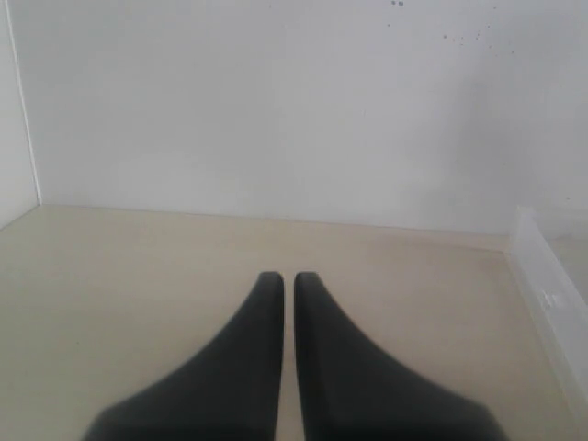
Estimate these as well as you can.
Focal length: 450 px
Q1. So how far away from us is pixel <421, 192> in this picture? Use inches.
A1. About 24.6 in.

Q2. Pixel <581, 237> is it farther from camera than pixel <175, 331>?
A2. Yep.

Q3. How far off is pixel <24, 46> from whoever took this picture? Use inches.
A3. About 23.5 in.

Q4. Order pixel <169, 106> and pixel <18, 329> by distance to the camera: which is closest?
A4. Pixel <18, 329>.

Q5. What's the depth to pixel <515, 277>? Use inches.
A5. About 21.1 in.

